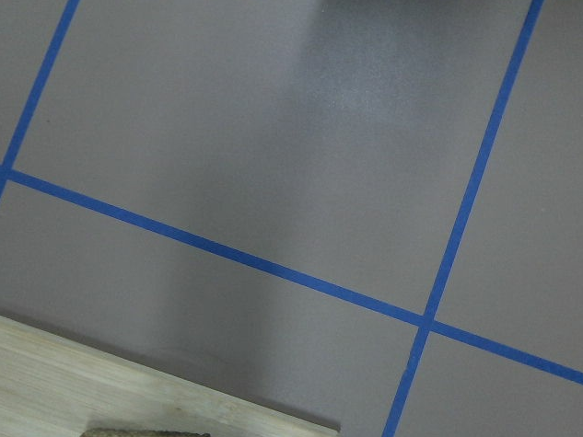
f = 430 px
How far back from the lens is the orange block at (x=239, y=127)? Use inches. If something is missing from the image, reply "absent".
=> absent
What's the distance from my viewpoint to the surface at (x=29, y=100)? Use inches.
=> 15.3 in
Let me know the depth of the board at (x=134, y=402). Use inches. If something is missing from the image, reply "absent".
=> 14.1 in
